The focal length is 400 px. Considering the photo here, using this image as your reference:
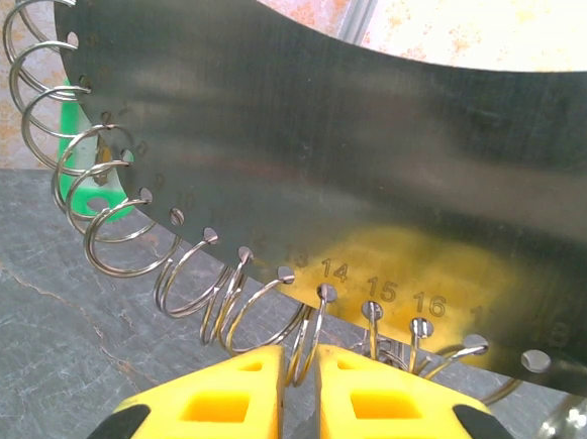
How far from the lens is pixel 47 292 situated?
35.4 cm

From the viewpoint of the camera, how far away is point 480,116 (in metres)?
0.075

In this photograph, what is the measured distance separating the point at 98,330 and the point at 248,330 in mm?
135

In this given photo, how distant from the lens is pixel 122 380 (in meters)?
0.307

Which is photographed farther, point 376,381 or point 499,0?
point 499,0

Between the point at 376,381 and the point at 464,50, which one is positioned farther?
the point at 464,50

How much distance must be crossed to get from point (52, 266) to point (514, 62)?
2.159 feet

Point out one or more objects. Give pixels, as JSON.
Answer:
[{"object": "green key", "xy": [68, 151]}, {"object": "keyring", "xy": [318, 324]}]

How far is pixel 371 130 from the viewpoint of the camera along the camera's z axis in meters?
0.084

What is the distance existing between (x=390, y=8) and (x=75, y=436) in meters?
0.782

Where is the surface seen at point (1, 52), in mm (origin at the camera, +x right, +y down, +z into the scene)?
(-352, -201, 476)

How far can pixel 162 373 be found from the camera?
0.324 meters

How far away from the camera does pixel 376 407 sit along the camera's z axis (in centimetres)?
7.3

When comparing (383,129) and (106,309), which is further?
(106,309)

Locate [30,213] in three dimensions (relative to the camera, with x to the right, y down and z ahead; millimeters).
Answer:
(-289, -7, 437)

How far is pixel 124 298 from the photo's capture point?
37.8 centimetres

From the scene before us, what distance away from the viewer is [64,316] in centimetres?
33.8

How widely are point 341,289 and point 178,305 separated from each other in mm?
327
